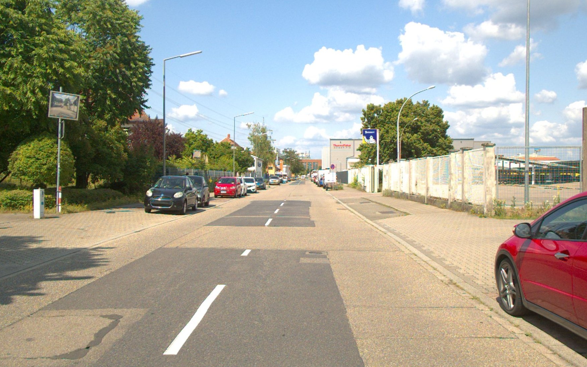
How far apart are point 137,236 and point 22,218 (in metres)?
6.00

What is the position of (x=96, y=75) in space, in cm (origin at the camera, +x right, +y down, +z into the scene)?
(-1003, -521, 2732)

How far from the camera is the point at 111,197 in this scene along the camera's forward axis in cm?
2686

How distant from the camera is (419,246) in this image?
11.7 m

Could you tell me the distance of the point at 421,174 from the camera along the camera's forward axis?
2883 cm

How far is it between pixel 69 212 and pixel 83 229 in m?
5.62

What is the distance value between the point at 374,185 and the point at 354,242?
41.8 m

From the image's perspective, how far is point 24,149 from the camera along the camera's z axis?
20770 millimetres

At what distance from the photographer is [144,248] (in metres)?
11.5

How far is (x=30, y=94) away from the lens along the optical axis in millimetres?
20272

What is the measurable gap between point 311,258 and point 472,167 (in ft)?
40.7

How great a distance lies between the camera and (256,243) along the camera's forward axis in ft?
40.1

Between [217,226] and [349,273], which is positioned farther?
[217,226]

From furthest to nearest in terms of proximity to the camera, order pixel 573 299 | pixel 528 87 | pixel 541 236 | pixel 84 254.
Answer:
pixel 528 87 → pixel 84 254 → pixel 541 236 → pixel 573 299

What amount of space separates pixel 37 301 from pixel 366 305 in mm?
4040

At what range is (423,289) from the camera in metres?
7.38

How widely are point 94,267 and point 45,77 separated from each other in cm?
1420

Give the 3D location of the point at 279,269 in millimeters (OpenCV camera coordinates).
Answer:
(-234, 1351, 8909)

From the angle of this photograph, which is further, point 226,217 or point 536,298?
point 226,217

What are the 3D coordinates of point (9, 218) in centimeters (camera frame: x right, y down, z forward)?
(-917, 109, 1745)

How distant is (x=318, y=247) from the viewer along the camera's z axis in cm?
1159

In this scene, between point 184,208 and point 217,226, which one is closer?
point 217,226

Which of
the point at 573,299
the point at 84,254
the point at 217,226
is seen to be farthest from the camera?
the point at 217,226
